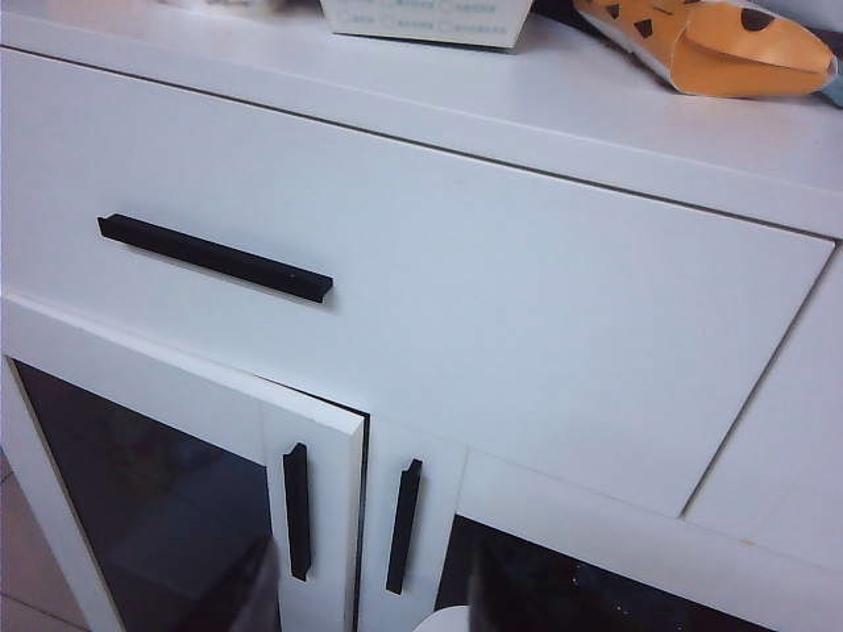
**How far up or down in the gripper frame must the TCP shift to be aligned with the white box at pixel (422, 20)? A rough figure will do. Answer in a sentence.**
The gripper's vertical error to the white box, expressed in its own frame, is 46 mm up.

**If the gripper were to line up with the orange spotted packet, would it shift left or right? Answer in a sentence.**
Compared with the jaws, the orange spotted packet is off to the right.

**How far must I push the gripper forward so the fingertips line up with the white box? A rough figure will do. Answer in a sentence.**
The remaining forward travel before the fingers are even with the white box is 310 mm.

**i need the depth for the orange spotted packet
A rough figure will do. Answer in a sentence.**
The camera is separated from the orange spotted packet by 300 mm.

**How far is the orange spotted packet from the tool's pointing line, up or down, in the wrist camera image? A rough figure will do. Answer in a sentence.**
Measured in the wrist cam image, the orange spotted packet's vertical distance from the end effector's aim line is 38 mm up.

